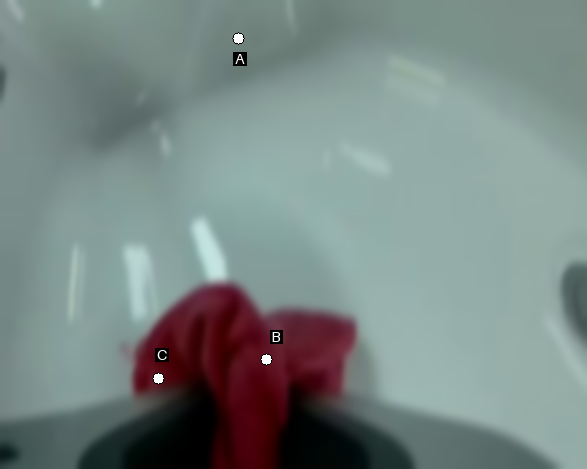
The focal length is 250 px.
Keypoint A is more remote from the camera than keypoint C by 0.26 m.
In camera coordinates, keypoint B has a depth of 0.08 m.
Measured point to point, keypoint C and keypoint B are 0.05 m apart.
